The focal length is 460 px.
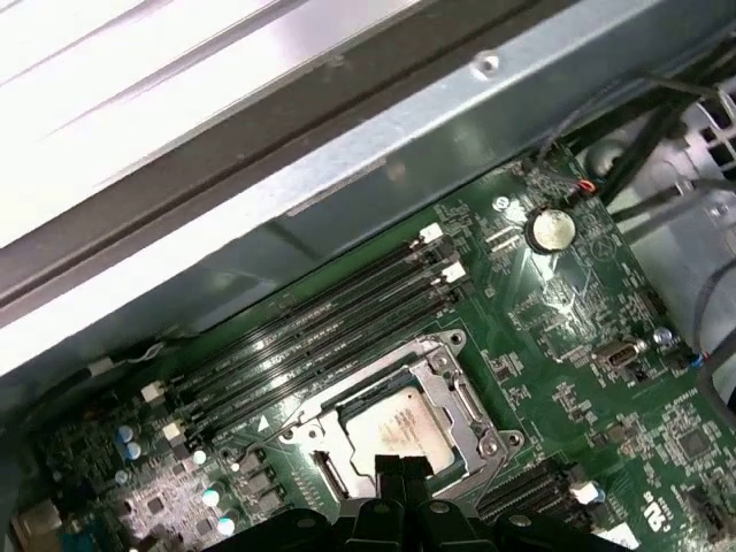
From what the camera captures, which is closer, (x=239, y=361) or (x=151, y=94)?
(x=239, y=361)

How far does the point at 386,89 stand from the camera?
0.076 meters

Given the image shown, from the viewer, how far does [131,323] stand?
15.1 centimetres

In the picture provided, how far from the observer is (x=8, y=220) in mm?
255

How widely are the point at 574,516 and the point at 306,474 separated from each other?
126 mm

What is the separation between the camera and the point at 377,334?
0.720 feet

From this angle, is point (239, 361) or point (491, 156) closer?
point (491, 156)

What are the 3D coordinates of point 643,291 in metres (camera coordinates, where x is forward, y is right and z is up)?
(0.220, 0.135, -0.005)

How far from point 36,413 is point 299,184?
6.58 inches

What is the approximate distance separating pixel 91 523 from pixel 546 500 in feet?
0.722

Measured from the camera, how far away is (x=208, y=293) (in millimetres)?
167

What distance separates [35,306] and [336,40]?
8.98 inches

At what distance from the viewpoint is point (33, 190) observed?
0.833 feet

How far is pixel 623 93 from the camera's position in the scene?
0.730ft

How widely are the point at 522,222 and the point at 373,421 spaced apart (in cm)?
12.0

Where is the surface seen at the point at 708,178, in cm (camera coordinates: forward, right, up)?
(23.0, 17.4, 5.3)

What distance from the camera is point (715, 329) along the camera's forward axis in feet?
0.757

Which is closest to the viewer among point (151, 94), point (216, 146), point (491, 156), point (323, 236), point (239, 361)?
point (216, 146)

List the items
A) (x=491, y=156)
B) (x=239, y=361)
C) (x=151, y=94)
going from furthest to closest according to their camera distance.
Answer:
(x=151, y=94) → (x=239, y=361) → (x=491, y=156)

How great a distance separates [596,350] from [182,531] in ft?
0.725

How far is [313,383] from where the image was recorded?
22.1 centimetres

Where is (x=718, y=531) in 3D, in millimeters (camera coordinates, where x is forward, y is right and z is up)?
(214, 166, -118)

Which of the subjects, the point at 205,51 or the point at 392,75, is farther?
the point at 205,51
